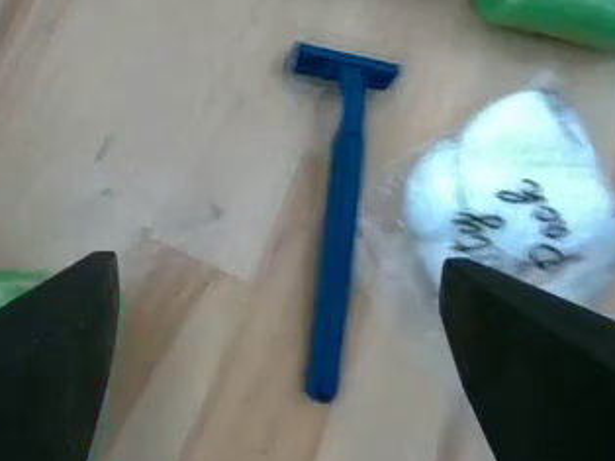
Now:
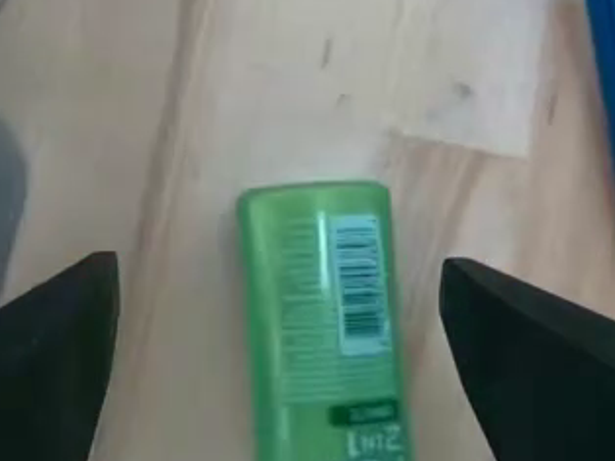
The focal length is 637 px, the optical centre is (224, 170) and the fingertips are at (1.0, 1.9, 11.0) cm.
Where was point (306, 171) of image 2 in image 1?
[55, 255]
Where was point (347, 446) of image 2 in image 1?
out of view
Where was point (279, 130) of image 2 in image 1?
[39, 209]
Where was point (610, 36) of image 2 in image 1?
[337, 200]
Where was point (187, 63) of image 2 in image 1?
out of view
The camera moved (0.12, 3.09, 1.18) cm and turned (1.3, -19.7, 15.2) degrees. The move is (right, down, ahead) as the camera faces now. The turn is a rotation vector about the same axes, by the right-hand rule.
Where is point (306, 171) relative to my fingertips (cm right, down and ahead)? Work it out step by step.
Match in image 1: (55, 255)
Lens distortion: small
With the camera's turn undone = (55, 255) rotated by (-1.3, 19.7, -15.2) degrees = (305, 279)
Disparity in y = 279 - 171 = 108 px
Pixels from centre = 279 - 170 = 109 px
Depth = (focal length * move down - pixels from centre * move ahead) / disparity = (637 * 3.09 - 109 * 1.18) / 108 = (1968.33 - 128.62) / 108 = 1839.71 / 108 = 17.0 cm
Right of the camera = (x - centre x) * depth / focal length = (306 - 224) * 17.0 / 637 = 2.2 cm
Down from the camera = (y - centre y) * depth / focal length = (171 - 170) * 17.0 / 637 = 0.0 cm
From the fingertips = (right, down, depth) - fingertips = (2.2, 0.0, 17.0) - (1.0, 1.9, 11.0) = (1.2, -1.9, 6.0) cm
Would closing now pinch that exact spot? no
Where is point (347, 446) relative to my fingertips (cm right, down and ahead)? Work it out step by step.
Match in image 1: out of view, so can't triangulate
Depth: about 13.7 cm
Right of the camera = (x - centre x) * depth / focal length = (347 - 224) * 13.7 / 637 = 2.6 cm
Down from the camera = (y - centre y) * depth / focal length = (446 - 170) * 13.7 / 637 = 5.9 cm
From the fingertips = (right, down, depth) - fingertips = (2.6, 5.9, 13.7) - (1.0, 1.9, 11.0) = (1.6, 4.0, 2.7) cm
Would closing now pinch that exact spot? no
